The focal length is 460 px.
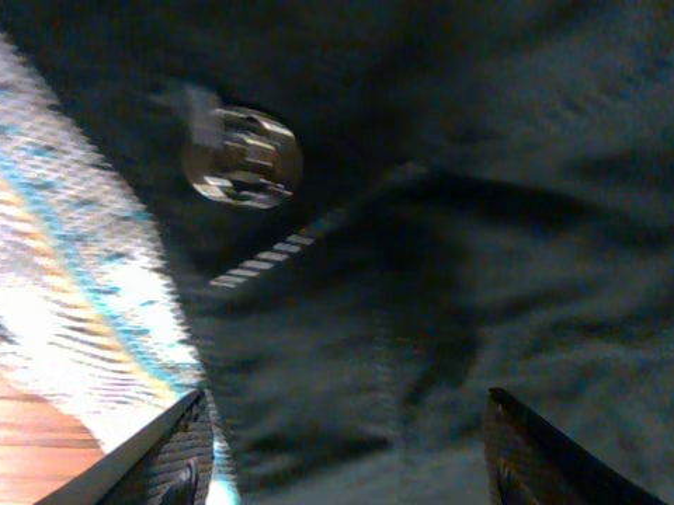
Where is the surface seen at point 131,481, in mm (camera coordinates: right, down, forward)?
(-28, 31, 63)

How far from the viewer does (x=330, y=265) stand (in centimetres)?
9.4

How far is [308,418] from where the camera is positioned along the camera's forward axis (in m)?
0.109

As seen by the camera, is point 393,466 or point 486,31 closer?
point 486,31

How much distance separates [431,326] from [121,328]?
0.221 feet

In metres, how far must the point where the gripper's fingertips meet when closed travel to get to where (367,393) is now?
0.014

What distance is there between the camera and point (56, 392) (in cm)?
9.5

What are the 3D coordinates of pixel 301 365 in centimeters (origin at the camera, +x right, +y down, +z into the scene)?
(-0.8, 2.5, 10.3)

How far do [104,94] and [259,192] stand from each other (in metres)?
0.031

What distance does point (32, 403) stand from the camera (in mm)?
97

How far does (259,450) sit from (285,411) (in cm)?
1.3

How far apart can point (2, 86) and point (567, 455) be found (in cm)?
10.5

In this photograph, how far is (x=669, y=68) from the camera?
0.091m

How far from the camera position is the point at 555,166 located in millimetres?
95

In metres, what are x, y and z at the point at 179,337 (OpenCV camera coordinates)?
(-0.032, 0.017, 0.095)

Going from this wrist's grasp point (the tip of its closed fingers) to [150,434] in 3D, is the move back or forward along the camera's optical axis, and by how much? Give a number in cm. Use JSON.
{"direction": "back", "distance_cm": 2.1}

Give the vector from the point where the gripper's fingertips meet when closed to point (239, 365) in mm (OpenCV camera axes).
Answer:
(-23, -9, 5)

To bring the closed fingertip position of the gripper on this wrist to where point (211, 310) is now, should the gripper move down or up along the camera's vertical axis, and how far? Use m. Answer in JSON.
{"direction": "up", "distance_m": 0.022}

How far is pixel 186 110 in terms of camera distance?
82 mm

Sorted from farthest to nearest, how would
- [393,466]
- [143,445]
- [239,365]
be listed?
[393,466] → [239,365] → [143,445]

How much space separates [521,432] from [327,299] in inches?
1.76

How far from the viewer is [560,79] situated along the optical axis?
0.088 metres

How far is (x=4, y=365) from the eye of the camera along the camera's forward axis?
0.307 feet

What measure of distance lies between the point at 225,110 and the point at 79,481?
0.203 feet

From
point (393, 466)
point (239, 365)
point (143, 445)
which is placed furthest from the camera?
point (393, 466)

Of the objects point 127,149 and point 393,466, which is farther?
point 393,466
